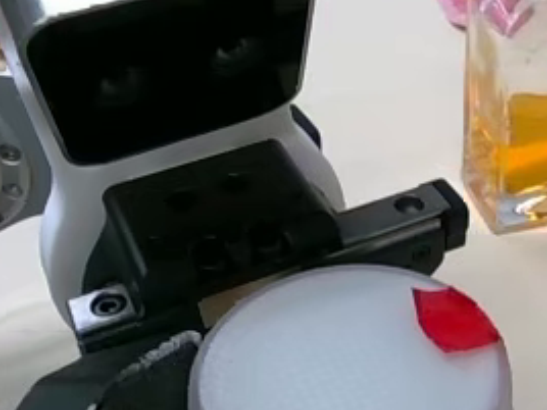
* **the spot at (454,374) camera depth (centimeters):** 9.3
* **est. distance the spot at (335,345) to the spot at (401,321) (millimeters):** 9
